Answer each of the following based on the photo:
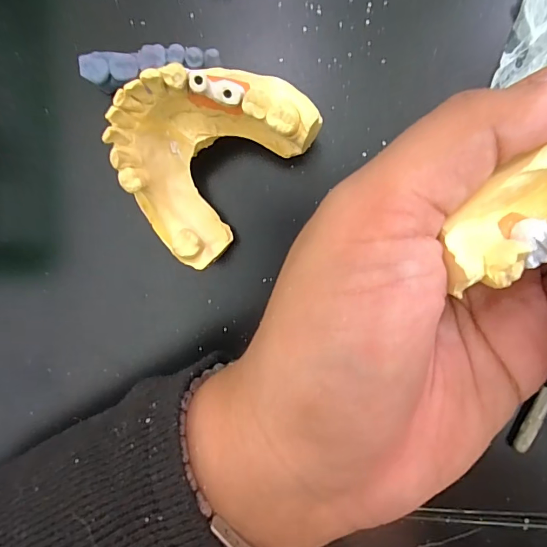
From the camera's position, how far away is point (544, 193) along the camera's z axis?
93 mm

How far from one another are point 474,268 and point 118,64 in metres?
0.145

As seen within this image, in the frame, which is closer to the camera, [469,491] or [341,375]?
[341,375]

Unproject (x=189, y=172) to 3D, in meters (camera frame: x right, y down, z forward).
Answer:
(-0.032, -0.038, 0.153)

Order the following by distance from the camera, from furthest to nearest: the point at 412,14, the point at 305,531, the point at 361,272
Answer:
the point at 412,14, the point at 305,531, the point at 361,272

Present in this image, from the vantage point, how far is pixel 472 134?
78mm

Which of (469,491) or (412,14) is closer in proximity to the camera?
(469,491)

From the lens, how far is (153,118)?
13.9cm

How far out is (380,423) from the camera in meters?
0.083

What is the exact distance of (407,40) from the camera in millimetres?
390

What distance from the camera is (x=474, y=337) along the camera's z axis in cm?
10.5

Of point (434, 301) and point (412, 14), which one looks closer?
point (434, 301)

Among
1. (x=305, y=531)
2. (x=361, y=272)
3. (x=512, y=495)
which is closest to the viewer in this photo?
(x=361, y=272)

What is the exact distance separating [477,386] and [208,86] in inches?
4.66

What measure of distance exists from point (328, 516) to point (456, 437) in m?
0.037

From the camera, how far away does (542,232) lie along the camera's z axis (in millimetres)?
87

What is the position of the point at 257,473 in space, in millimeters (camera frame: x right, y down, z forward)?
(-4, 44, 90)

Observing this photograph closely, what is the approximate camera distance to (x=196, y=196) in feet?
0.513

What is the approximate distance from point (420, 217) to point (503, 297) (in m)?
0.044

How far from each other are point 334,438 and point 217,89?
0.363 feet

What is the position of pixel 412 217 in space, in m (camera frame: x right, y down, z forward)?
(0.027, -0.011, 0.078)

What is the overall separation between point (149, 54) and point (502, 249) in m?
0.139

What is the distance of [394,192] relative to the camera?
0.078 m
